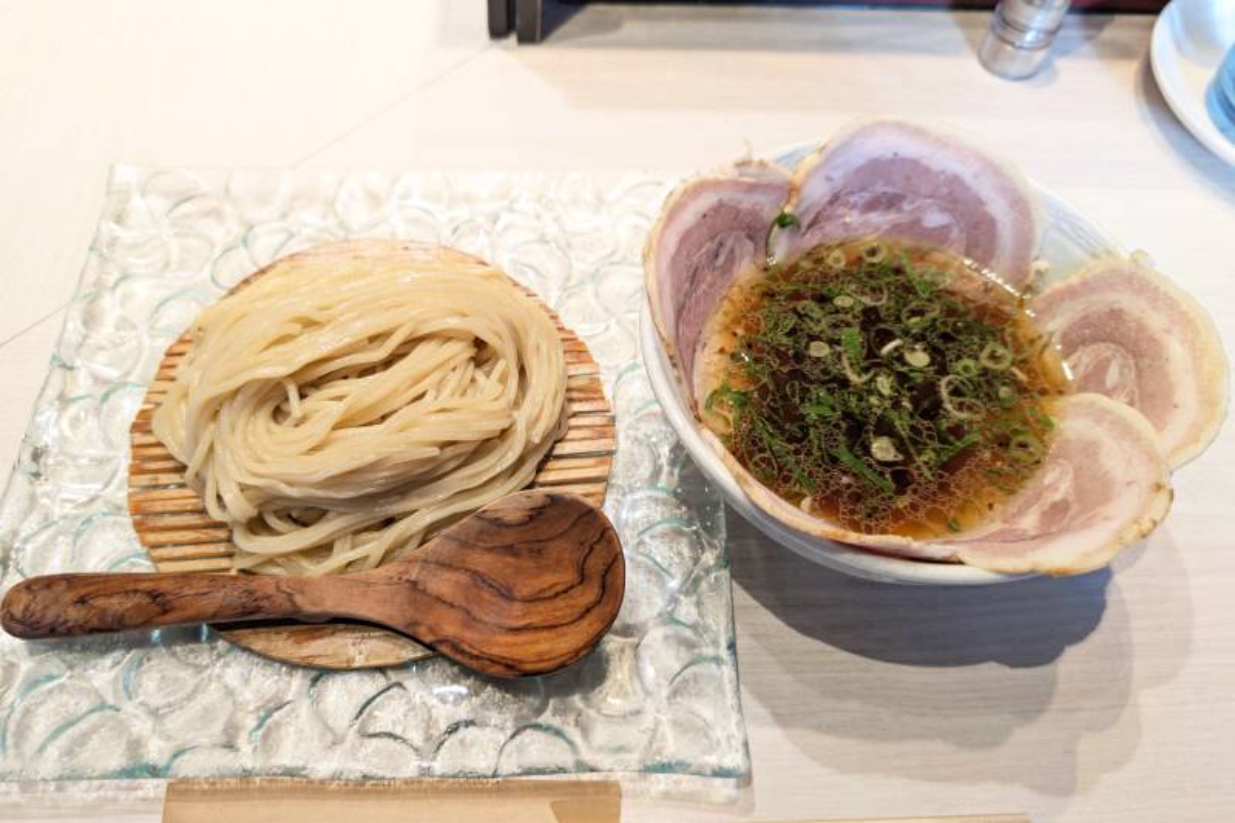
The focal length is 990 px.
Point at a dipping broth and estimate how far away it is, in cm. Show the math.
Position in the image: (880, 386)
Edge pixels: (704, 352), (1053, 423)
Apparent span = sqrt((1053 - 704)^2 + (423 - 352)^2) = 356 px
Actual span: about 13.0 cm
Depth = focal length * actual span / apparent span = 990 * 13.0 / 356 = 36.2 cm
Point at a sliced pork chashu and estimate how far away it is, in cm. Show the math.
Position in the image: (914, 198)
Edge pixels: (794, 179), (1041, 216)
Apparent span = sqrt((1041 - 794)^2 + (216 - 179)^2) = 250 px
Actual span: about 9.5 cm
Depth = focal length * actual span / apparent span = 990 * 9.5 / 250 = 37.6 cm
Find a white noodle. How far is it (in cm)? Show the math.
Position in the image: (363, 403)
Edge pixels: (178, 459), (558, 338)
Apparent span = sqrt((558 - 178)^2 + (459 - 338)^2) = 399 px
Actual span: about 14.5 cm
Depth = focal length * actual span / apparent span = 990 * 14.5 / 399 = 36.0 cm
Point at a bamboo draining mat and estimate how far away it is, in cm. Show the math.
Position in the image: (212, 547)
Edge pixels: (147, 552), (615, 445)
Apparent span = sqrt((615 - 147)^2 + (552 - 445)^2) = 480 px
Actual span: about 17.5 cm
Depth = focal length * actual span / apparent span = 990 * 17.5 / 480 = 36.1 cm
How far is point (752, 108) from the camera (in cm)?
52.3
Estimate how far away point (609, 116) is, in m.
0.510
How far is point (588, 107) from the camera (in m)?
0.514
